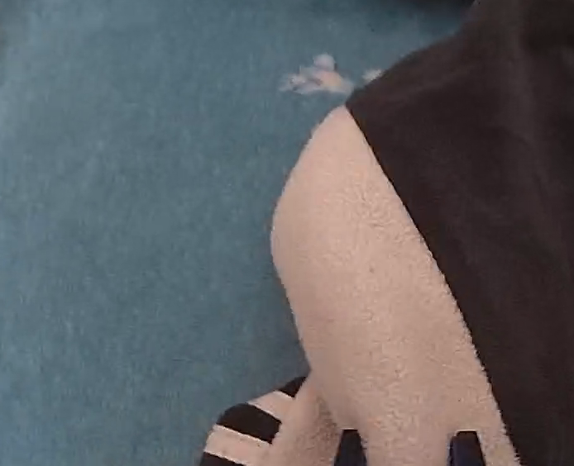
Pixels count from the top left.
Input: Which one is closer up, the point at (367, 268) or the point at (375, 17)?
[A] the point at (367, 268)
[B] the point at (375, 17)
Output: A
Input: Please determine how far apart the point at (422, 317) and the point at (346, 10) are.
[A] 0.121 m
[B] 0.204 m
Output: B
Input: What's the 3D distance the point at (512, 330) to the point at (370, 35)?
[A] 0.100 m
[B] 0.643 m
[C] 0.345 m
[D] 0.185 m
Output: D
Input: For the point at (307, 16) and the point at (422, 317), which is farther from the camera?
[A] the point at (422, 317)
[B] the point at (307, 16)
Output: B
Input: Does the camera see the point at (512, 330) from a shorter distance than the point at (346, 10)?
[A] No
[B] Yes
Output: B
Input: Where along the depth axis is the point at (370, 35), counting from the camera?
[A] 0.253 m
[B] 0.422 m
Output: A
